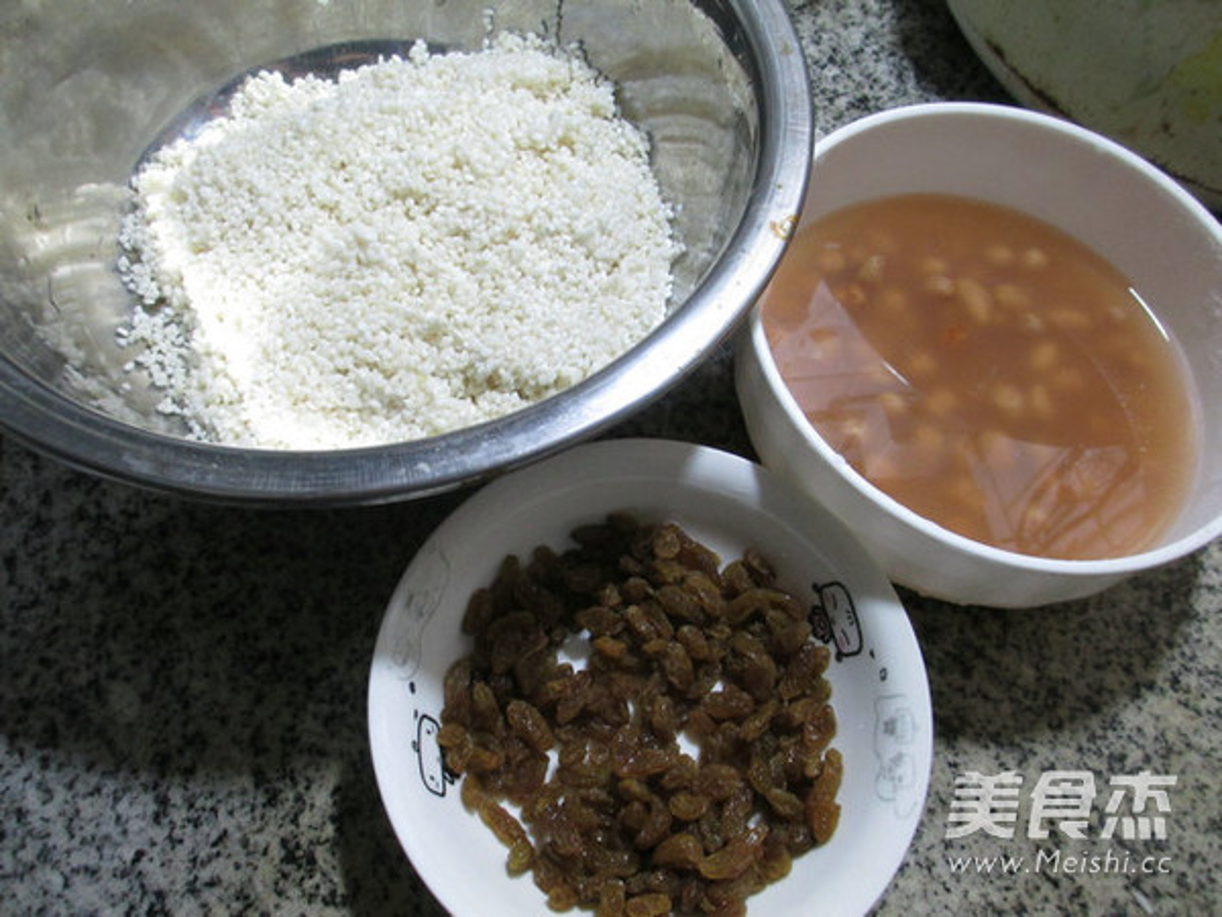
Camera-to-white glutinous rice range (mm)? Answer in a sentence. Measured from the camera, the white glutinous rice is 456 millimeters away.
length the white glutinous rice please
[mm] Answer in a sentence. The true length of the white glutinous rice, not its pixel size, is 160 millimeters.
